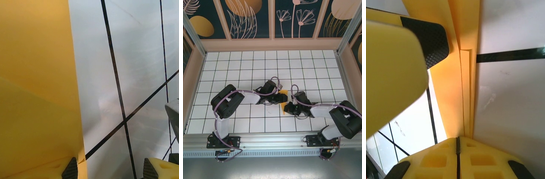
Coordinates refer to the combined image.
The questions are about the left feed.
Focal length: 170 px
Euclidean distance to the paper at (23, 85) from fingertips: 62 millimetres
